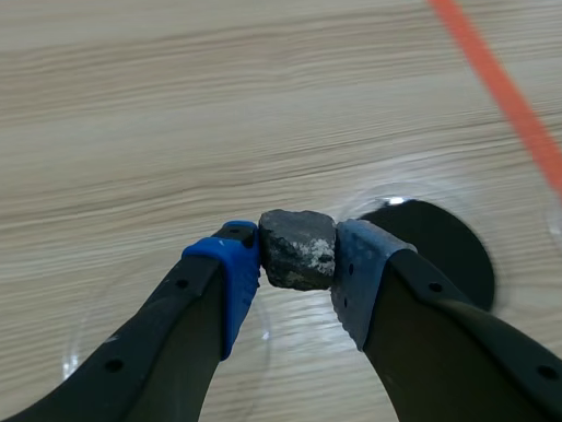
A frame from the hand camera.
For a 60 millimeters opening, is the mineral narrow enough?
Answer:
Yes
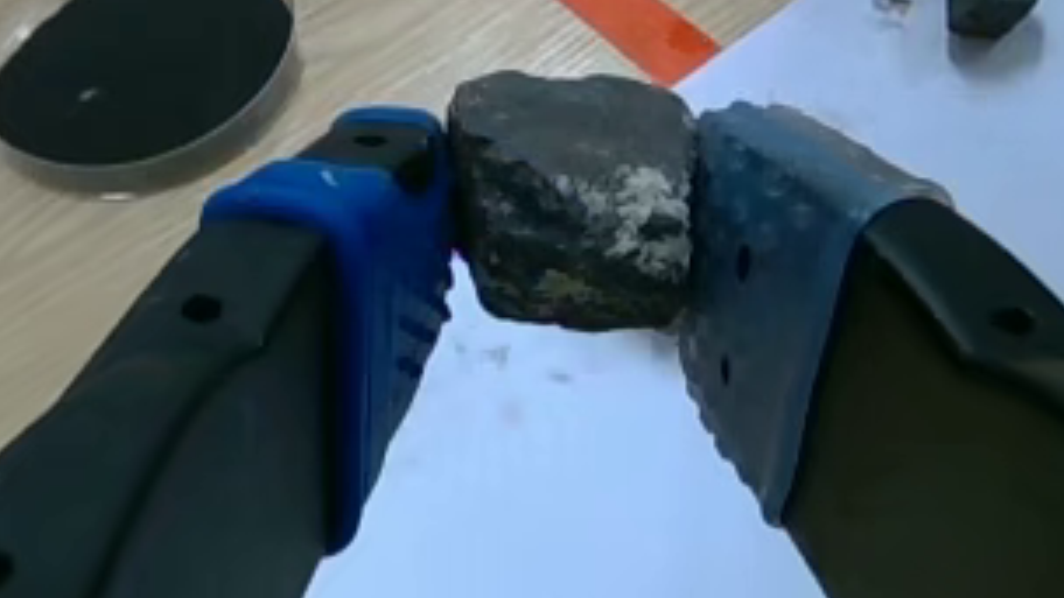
For a 35 millimeters opening, is the dark grey mineral narrow enough?
Answer:
Yes
